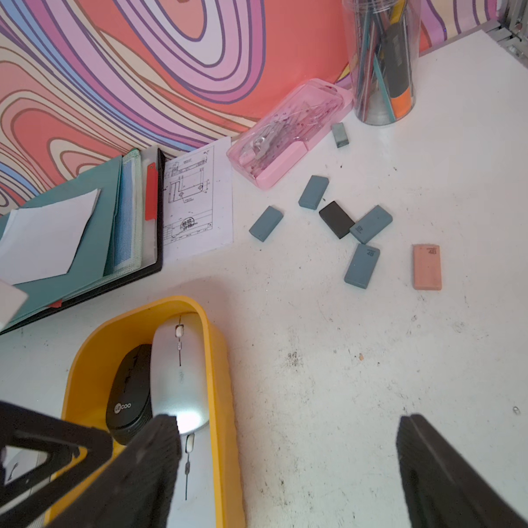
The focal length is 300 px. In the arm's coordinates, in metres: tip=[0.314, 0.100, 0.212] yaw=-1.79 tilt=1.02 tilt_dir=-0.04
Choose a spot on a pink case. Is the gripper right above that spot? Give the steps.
Pink case: pixel (268, 149)
Spot straight below the gripper: (360, 444)
Error right in the image: about -0.101 m
Error up in the image: about 0.370 m
Image right, in the arm's axes = (cos(yaw), sin(yaw)) = (cos(-1.79), sin(-1.79)) = (-0.217, -0.976)
Image up, in the arm's axes = (-sin(yaw), cos(yaw)) = (0.976, -0.217)
Move = error right * image right + error up * image up = -0.101 * (-0.217, -0.976) + 0.370 * (0.976, -0.217) = (0.383, 0.018) m
Goal = tip + move = (0.314, 0.100) + (0.383, 0.018) = (0.697, 0.118) m
Distance to move = sqrt(0.383^2 + 0.018^2) = 0.383 m
Lined up (within 0.02 m)? 0.383 >= 0.02, so no
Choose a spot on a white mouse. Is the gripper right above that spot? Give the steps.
White mouse: pixel (177, 358)
Spot straight below the gripper: (360, 444)
Error right in the image: about -0.169 m
Error up in the image: about 0.068 m
Image right, in the arm's axes = (cos(yaw), sin(yaw)) = (cos(-1.79), sin(-1.79)) = (-0.217, -0.976)
Image up, in the arm's axes = (-sin(yaw), cos(yaw)) = (0.976, -0.217)
Move = error right * image right + error up * image up = -0.169 * (-0.217, -0.976) + 0.068 * (0.976, -0.217) = (0.103, 0.150) m
Goal = tip + move = (0.314, 0.100) + (0.103, 0.150) = (0.417, 0.250) m
Distance to move = sqrt(0.103^2 + 0.150^2) = 0.182 m
Lined up (within 0.02 m)? 0.182 >= 0.02, so no
